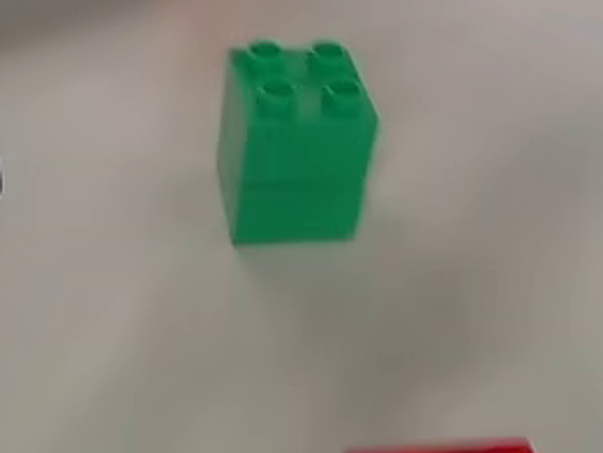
If I'm looking through this camera, how far away is pixel [149, 400]?
Answer:
Approx. 19.2 cm
please estimate depth for pixel [181, 308]
Answer:
Approx. 21.1 cm
How far is pixel [368, 370] from where the picture was taken?
Answer:
Approx. 20.6 cm
Find the real distance, not the image one, between pixel [285, 292] and pixel [227, 162].
Answer:
Approx. 3.6 cm
